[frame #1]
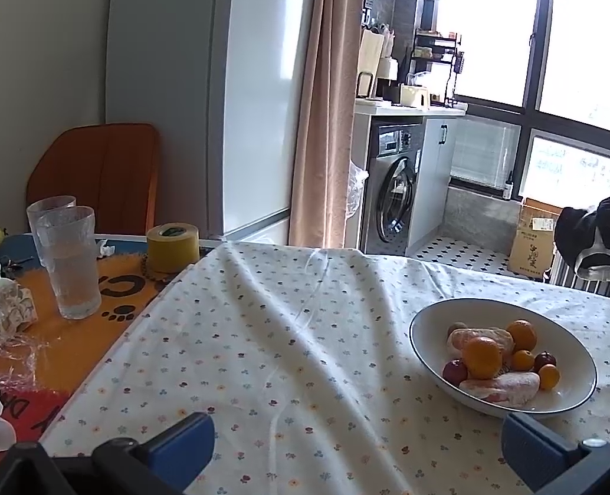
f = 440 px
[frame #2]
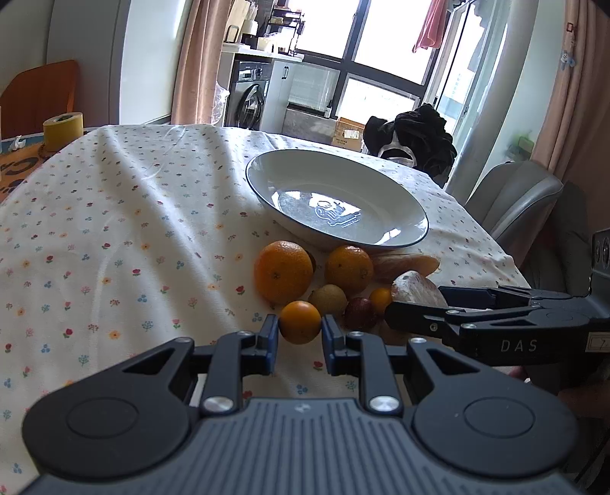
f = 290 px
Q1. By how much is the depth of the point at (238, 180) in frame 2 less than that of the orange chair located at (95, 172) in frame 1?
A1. 83.8 cm.

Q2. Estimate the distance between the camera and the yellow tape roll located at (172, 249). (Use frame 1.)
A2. 61.8 cm.

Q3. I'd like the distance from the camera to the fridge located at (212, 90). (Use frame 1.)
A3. 106.2 cm.

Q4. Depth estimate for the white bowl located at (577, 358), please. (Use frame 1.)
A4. 39.9 cm.

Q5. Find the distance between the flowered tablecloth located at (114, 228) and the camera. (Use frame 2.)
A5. 21.6 cm.

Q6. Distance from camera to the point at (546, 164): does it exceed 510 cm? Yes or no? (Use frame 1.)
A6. No.

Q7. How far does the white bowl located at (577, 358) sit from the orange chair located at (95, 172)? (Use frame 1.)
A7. 122.7 cm.

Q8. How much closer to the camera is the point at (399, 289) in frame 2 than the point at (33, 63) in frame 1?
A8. 84.8 cm.

